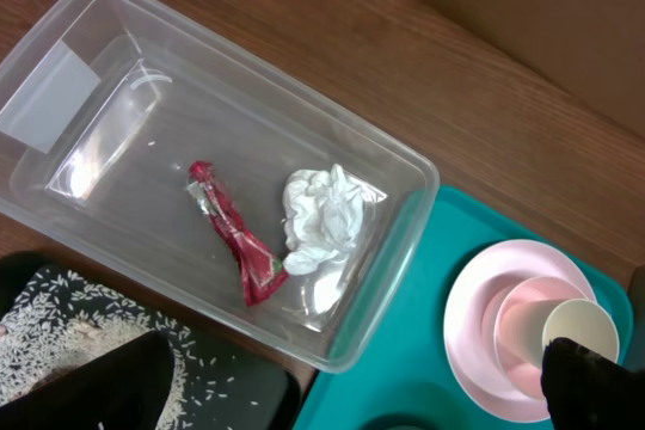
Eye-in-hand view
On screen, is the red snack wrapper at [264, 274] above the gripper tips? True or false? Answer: True.
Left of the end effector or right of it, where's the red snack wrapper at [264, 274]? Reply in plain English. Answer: For alignment with the red snack wrapper, the direction of travel is left.
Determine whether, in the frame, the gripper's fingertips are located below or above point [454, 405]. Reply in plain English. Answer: In the frame, the gripper's fingertips are above point [454, 405].
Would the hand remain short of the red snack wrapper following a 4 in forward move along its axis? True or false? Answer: true
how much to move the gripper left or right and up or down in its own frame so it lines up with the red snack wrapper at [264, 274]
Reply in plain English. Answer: Aligning the claw with the red snack wrapper at [264, 274] in gripper coordinates takes 3.4 in to the left and 5.2 in down.
